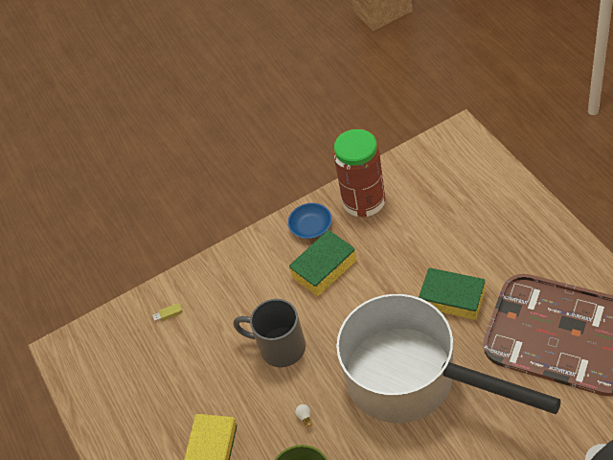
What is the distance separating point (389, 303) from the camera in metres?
1.506

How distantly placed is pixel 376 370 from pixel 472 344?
15.4 centimetres

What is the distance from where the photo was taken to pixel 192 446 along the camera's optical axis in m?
1.464

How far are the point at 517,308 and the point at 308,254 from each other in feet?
1.145

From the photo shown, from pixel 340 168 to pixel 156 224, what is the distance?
1.099 metres

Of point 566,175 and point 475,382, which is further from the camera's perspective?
point 566,175

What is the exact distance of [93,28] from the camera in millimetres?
3147

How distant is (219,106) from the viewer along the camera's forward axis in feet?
9.347

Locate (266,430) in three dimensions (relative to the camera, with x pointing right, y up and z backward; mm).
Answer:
(-60, -304, -1491)

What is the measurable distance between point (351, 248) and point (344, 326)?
193 millimetres

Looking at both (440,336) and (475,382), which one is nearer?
(475,382)

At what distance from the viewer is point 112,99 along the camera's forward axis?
293.4 cm

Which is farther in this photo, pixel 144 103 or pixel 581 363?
pixel 144 103

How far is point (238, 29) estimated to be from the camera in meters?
3.042

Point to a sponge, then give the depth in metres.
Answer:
[323, 263], 1.620 metres

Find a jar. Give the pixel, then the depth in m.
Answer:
[359, 172], 1.610 m

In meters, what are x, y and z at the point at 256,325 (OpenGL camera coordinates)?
(-0.079, -0.149, -1.541)

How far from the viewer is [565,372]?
4.836ft

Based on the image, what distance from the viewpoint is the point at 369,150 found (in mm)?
1597
